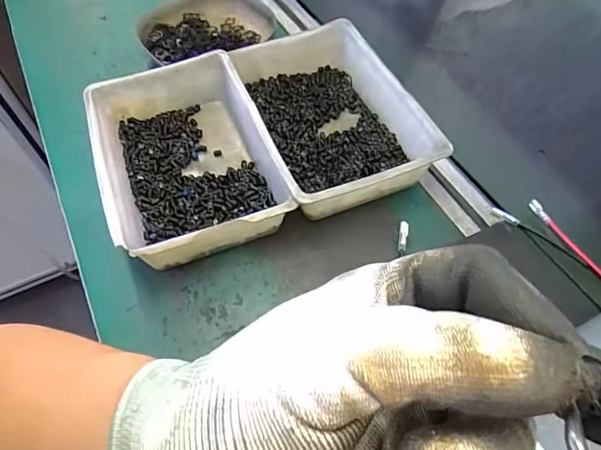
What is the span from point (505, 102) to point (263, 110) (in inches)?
9.98

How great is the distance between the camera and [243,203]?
1.224ft

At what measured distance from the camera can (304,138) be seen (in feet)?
1.323

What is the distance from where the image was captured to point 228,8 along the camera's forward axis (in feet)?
1.703

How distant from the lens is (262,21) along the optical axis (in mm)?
514

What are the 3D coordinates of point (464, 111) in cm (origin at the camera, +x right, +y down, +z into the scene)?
(17.5, -12.1, 45.4)

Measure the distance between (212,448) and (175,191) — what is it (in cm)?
30.0

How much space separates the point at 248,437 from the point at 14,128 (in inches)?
32.23

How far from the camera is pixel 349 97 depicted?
44.4 centimetres

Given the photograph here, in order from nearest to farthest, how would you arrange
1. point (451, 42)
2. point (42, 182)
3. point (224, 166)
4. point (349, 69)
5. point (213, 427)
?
point (213, 427) → point (224, 166) → point (349, 69) → point (451, 42) → point (42, 182)

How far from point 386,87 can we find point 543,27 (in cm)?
26.0

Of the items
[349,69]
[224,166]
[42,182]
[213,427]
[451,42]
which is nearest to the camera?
[213,427]

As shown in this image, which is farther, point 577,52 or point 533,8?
point 533,8

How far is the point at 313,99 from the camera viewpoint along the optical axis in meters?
0.440

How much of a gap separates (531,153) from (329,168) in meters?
0.202

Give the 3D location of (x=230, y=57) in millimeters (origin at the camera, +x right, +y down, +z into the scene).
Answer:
(-70, -169, 430)

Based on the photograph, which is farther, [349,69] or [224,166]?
[349,69]

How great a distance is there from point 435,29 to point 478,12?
0.063 m

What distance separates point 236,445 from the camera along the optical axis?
10.9 cm

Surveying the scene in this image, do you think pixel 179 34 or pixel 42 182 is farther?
pixel 42 182

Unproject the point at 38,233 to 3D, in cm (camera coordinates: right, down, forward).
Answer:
(-48.4, 1.6, 78.7)

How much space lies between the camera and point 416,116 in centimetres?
37.8

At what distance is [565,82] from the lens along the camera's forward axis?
45.8cm
